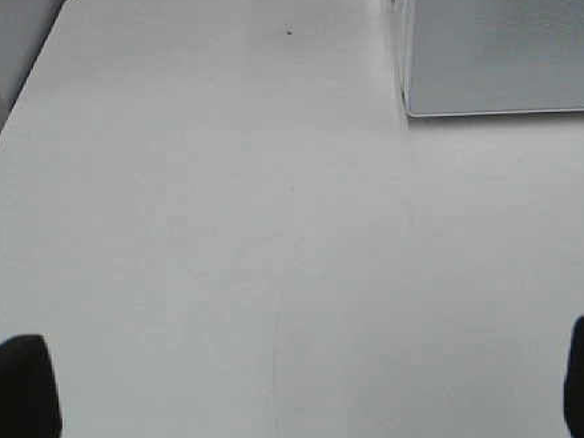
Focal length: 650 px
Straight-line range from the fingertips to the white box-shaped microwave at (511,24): 402 mm.
